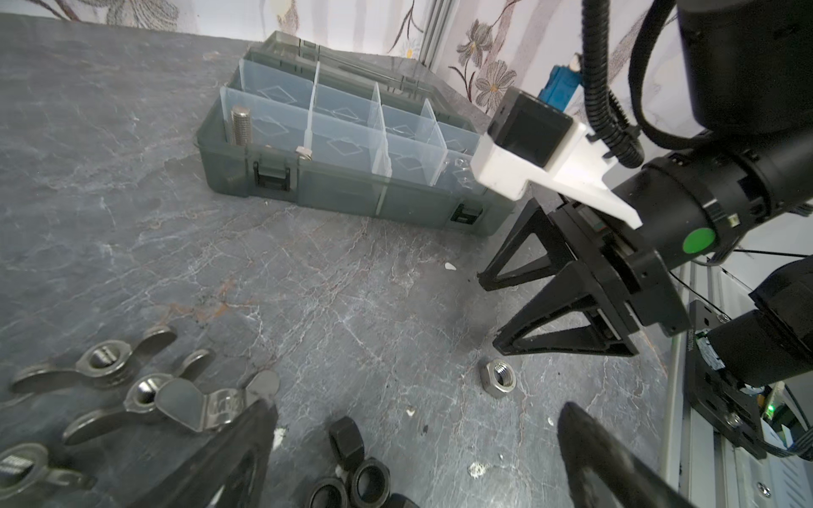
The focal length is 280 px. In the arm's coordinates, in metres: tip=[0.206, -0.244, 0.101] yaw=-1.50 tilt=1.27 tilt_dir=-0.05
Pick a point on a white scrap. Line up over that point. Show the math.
White scrap: at (478, 468)
Where the gripper would land: (362, 461)
Offset right in the picture ≈ 0.076 m
Offset up in the picture ≈ 0.003 m
Picture right, in the arm's axes = (cos(yaw), sin(yaw)) = (cos(-1.50), sin(-1.50)) = (0.071, -0.997)
Picture up, in the arm's axes = (-sin(yaw), cos(yaw)) = (0.997, 0.071)
Move = offset right × picture right + offset up × picture up = 0.076 × (0.071, -0.997) + 0.003 × (0.997, 0.071) = (0.008, -0.076) m
Goal = tip + move = (0.206, -0.244) + (0.008, -0.076) = (0.214, -0.320) m
Distance to move = √(0.008² + (-0.076)²) = 0.076 m
Lined up before the move (within 0.02 m)? 0.076 ≥ 0.02, so no
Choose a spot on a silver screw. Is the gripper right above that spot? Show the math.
Silver screw: at (241, 113)
Where the gripper would land: (362, 461)
Offset right in the picture ≈ -0.137 m
Offset up in the picture ≈ 0.210 m
Picture right, in the arm's axes = (cos(yaw), sin(yaw)) = (cos(-1.50), sin(-1.50)) = (0.071, -0.997)
Picture up, in the arm's axes = (-sin(yaw), cos(yaw)) = (0.997, 0.071)
Move = offset right × picture right + offset up × picture up = -0.137 × (0.071, -0.997) + 0.210 × (0.997, 0.071) = (0.200, 0.151) m
Goal = tip + move = (0.206, -0.244) + (0.200, 0.151) = (0.406, -0.093) m
Distance to move = √(0.200² + 0.151²) = 0.251 m
Lined up (within 0.02 m)? 0.251 ≥ 0.02, so no
